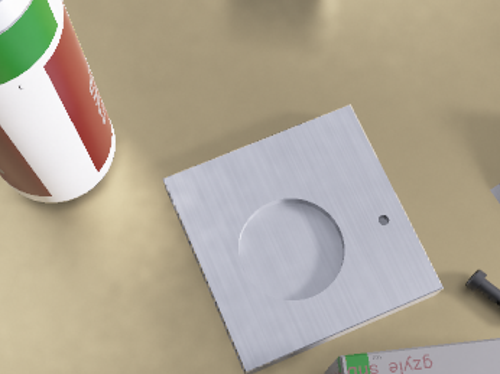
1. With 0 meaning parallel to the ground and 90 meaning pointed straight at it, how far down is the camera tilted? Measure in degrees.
70
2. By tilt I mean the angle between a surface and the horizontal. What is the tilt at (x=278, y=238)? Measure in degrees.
0
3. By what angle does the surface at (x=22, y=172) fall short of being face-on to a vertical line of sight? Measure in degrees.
90
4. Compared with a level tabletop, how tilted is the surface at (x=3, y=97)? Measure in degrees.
90
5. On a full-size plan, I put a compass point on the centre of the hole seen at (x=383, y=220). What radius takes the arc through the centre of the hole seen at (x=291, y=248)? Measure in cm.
4.1
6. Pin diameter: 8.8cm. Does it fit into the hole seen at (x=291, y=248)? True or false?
False.
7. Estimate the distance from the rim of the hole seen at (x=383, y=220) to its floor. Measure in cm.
0.4
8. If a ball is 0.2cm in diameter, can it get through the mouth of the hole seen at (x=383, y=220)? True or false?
True.
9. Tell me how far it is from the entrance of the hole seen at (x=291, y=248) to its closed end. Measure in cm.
0.5
